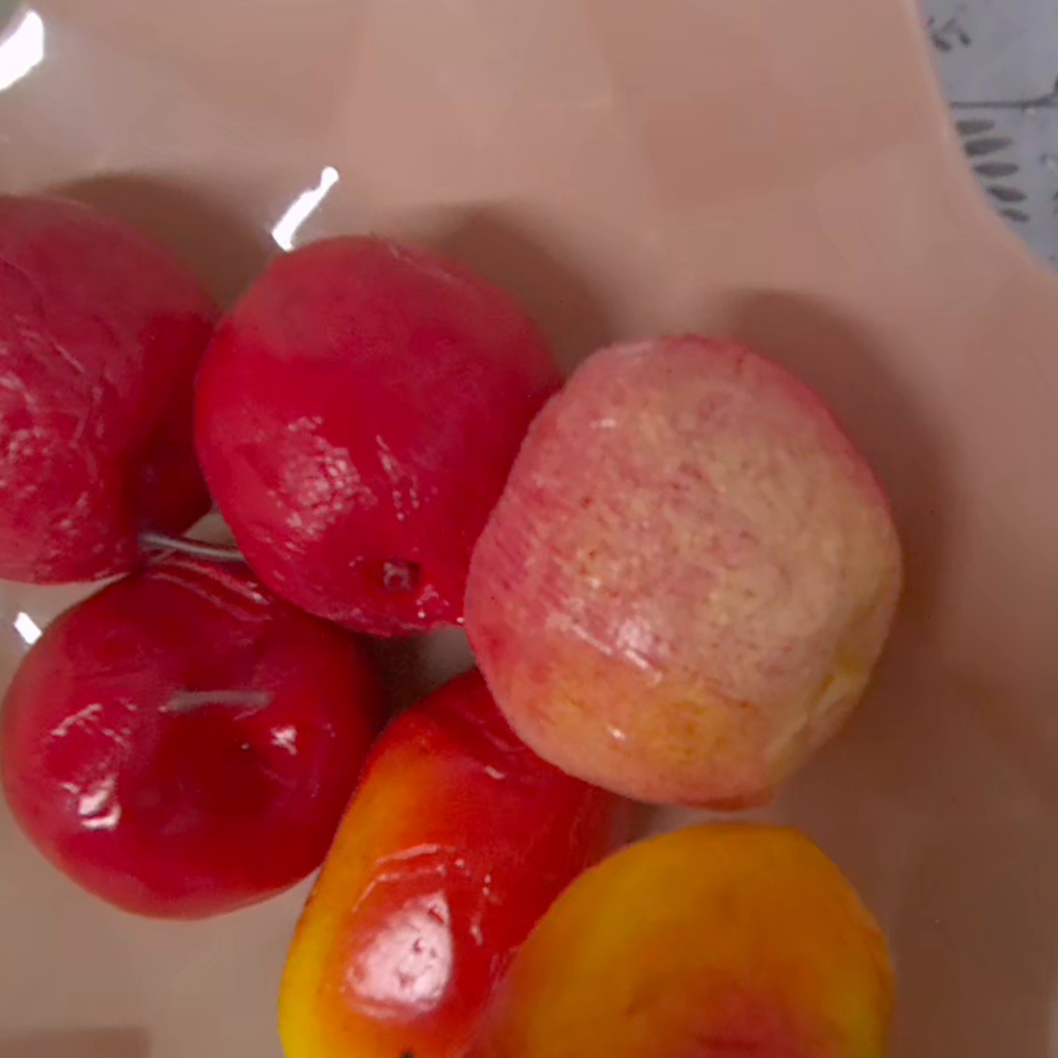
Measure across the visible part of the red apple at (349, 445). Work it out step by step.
Real size ≈ 5.5 cm
Endpoints: (285, 597), (431, 254)
Size in pixels = √((431 - 285)² + (597 - 254)²) = 373 px
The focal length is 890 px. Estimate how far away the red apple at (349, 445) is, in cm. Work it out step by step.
Distance = focal length · real size / size in pixels = 890 · 5.5 / 373 = 13.1 cm
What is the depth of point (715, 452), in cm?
10.8
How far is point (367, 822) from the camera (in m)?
0.147
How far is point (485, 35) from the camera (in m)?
0.142
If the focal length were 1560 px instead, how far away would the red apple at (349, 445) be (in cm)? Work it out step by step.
Distance = focal length · real size / size in pixels = 1560 · 5.5 / 373 = 23.0 cm
